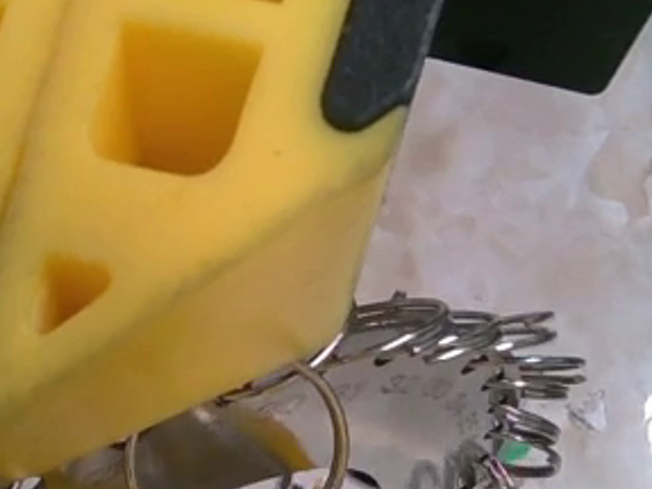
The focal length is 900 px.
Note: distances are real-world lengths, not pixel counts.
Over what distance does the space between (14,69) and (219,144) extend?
0.055 feet

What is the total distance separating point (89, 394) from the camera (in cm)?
6.4

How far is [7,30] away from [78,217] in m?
0.015

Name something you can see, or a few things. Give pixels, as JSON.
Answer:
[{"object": "keyring", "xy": [223, 476]}, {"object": "split ring", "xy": [137, 481]}]

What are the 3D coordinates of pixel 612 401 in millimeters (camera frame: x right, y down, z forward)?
(102, 57, 345)

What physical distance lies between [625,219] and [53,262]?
357 millimetres

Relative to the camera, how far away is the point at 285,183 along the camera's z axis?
61 mm

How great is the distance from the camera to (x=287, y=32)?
62 mm

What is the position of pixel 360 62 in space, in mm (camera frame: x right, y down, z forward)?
(2, -12, 62)

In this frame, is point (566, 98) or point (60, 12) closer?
point (60, 12)

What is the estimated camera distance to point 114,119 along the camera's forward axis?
0.216 ft

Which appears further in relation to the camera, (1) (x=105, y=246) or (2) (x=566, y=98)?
(2) (x=566, y=98)

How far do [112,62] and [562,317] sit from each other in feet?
1.058

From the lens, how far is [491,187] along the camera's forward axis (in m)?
0.398

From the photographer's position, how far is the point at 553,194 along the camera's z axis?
0.397m

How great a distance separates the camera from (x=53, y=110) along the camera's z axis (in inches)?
2.41

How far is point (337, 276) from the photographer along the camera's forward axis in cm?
7.4
